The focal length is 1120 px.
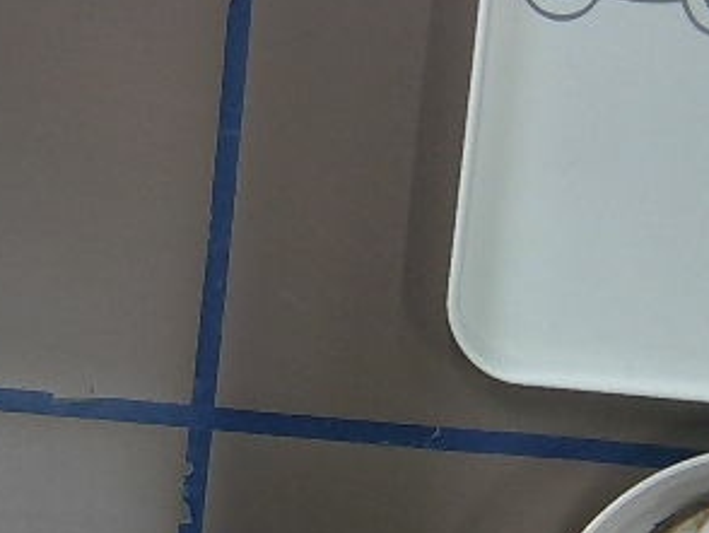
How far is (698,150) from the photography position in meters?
0.506

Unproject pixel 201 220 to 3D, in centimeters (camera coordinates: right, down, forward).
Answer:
(-6.5, -2.0, 47.5)

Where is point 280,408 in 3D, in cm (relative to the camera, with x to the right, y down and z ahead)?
(-3.1, 6.1, 47.7)

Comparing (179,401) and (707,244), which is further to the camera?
(707,244)

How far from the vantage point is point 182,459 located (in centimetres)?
47.0

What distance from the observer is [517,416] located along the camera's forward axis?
0.492 m

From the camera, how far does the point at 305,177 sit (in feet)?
1.580

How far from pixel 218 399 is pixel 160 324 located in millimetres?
41

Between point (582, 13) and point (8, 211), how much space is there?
257 millimetres

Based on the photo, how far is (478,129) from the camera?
49.0 centimetres

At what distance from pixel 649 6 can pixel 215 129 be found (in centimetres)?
19.1

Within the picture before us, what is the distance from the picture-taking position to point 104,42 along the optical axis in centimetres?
47.1

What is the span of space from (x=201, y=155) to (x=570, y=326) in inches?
6.84

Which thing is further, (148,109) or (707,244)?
(707,244)

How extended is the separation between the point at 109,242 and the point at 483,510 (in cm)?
19.8

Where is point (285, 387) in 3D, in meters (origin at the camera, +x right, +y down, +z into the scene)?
(-0.029, 0.052, 0.478)

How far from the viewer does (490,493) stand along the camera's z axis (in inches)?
19.28

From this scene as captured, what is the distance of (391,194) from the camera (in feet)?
1.598

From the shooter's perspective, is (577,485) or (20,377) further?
(577,485)

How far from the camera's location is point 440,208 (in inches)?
19.29

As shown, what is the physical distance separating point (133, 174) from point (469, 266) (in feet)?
0.485
